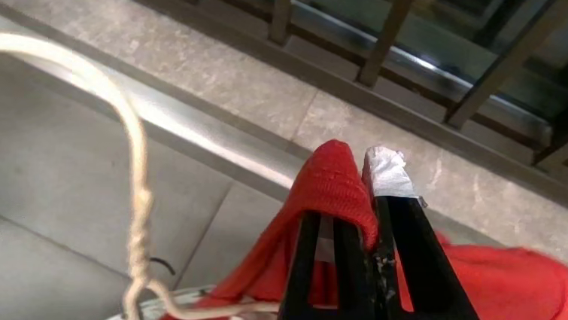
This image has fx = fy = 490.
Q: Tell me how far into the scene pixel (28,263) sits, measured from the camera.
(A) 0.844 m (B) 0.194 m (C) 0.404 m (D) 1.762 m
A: A
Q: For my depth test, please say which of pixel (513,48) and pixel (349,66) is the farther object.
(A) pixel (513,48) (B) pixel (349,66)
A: B
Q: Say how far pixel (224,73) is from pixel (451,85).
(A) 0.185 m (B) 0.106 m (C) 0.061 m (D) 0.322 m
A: D
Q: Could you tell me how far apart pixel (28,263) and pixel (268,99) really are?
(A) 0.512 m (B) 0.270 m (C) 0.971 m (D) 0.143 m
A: A
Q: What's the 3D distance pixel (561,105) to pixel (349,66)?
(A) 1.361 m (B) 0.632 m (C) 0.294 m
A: C
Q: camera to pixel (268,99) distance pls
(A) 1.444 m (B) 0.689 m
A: B
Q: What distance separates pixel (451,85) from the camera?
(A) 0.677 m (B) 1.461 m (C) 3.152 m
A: A
